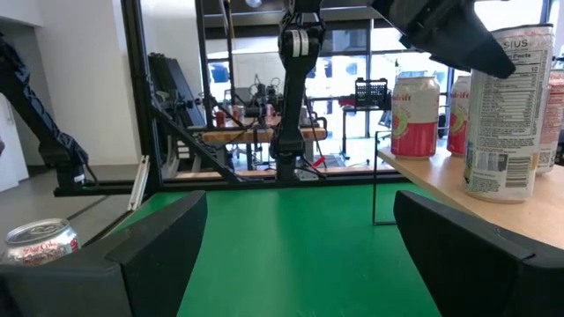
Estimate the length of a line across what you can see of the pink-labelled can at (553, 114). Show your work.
True size: about 11.9 cm
Edges: (545, 173), (560, 69)
Size in pixels = sqrt((560 - 545)^2 + (173 - 69)^2) = 105 px
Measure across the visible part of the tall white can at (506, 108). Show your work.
True size: about 15.4 cm
Edges: (497, 202), (515, 27)
Size in pixels = sqrt((515 - 497)^2 + (202 - 27)^2) = 176 px
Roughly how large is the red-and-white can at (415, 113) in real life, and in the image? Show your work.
True size: about 11.9 cm
Edges: (414, 158), (416, 78)
Size in pixels = sqrt((416 - 414)^2 + (158 - 78)^2) = 80 px
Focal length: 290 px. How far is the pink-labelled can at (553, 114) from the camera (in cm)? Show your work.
Depth = focal length * true size / size in pixels = 290 * 11.9 / 105 = 32.9 cm
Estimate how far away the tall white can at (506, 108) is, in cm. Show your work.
Depth = focal length * true size / size in pixels = 290 * 15.4 / 176 = 25.4 cm
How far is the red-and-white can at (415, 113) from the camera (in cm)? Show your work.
Depth = focal length * true size / size in pixels = 290 * 11.9 / 80 = 43.1 cm
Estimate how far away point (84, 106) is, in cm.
367.3
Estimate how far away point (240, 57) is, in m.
3.920
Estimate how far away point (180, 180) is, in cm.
89.0
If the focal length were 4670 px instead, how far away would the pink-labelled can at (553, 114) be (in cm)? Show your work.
Depth = focal length * true size / size in pixels = 4670 * 11.9 / 105 = 529.3 cm
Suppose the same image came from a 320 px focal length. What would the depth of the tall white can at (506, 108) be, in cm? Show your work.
Depth = focal length * true size / size in pixels = 320 * 15.4 / 176 = 28.0 cm
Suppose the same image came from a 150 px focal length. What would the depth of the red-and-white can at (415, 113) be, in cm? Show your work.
Depth = focal length * true size / size in pixels = 150 * 11.9 / 80 = 22.3 cm
